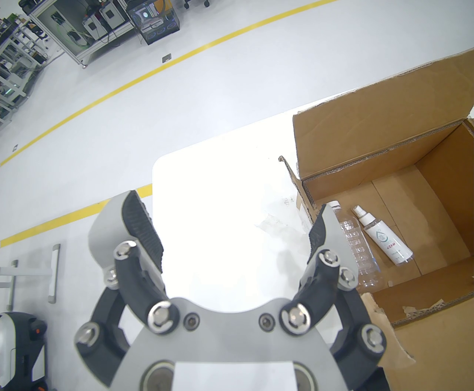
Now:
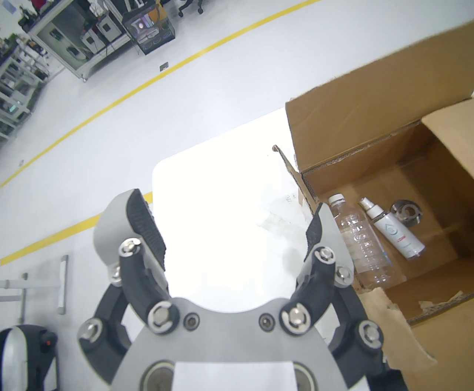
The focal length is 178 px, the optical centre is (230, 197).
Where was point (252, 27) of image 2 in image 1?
[258, 25]
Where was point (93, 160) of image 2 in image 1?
[90, 149]
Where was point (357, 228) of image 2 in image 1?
[350, 234]
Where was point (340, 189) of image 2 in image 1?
[336, 196]
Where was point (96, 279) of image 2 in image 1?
[88, 269]
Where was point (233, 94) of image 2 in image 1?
[235, 92]
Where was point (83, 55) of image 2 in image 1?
[84, 41]
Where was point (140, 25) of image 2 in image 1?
[145, 14]
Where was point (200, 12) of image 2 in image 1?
[206, 5]
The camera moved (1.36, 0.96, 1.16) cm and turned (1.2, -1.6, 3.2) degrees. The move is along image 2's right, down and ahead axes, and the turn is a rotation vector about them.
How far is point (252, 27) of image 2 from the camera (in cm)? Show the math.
Same point in image 1: (258, 25)
Lens distortion: too large to triangulate
Depth ~ 172.1 cm
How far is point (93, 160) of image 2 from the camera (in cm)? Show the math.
Same point in image 1: (90, 149)
Lens distortion: too large to triangulate
Depth ~ 180.9 cm
